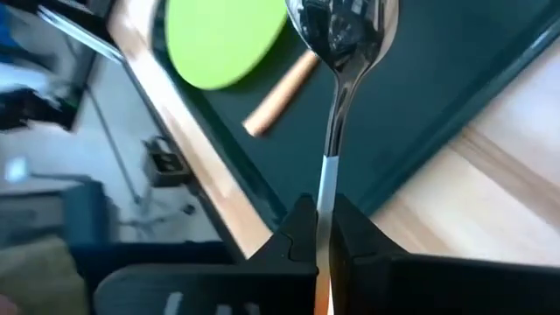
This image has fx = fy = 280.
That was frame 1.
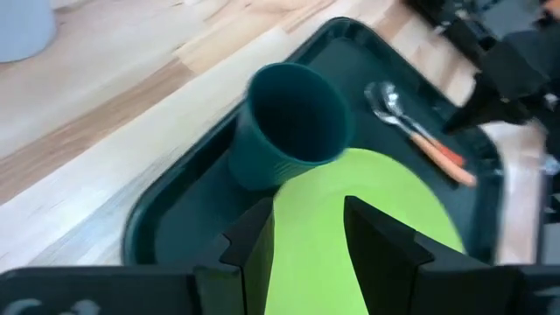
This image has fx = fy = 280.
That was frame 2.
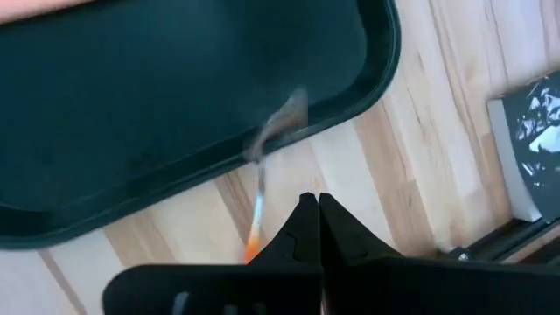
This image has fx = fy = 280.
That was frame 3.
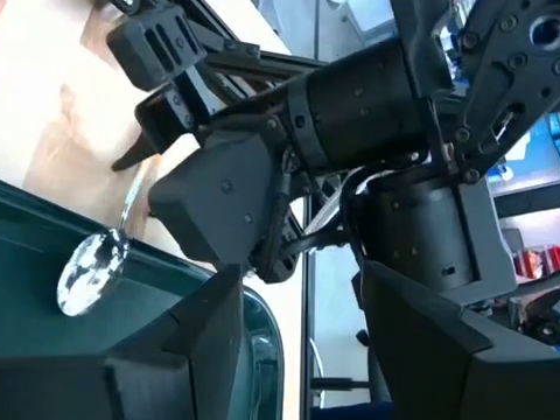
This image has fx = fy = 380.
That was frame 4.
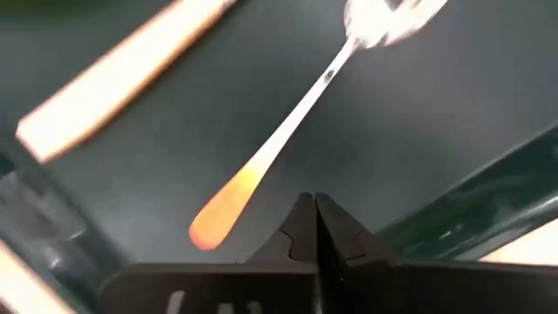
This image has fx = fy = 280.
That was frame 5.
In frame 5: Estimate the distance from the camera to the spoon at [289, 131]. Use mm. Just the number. 131
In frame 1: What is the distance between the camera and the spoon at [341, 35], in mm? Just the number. 78
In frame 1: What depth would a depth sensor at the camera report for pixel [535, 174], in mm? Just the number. 179
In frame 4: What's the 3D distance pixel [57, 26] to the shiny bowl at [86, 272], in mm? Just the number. 172
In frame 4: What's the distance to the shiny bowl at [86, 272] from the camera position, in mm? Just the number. 211
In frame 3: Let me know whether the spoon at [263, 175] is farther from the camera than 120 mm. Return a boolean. True
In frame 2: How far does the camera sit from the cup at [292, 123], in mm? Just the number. 267
